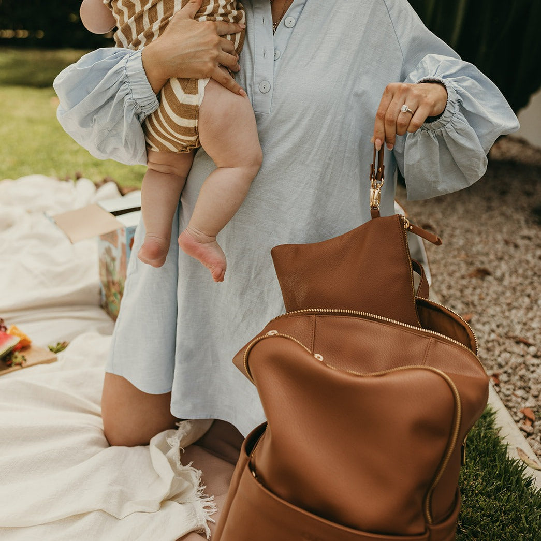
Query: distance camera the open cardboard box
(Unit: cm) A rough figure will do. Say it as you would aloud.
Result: one hundred twenty centimetres
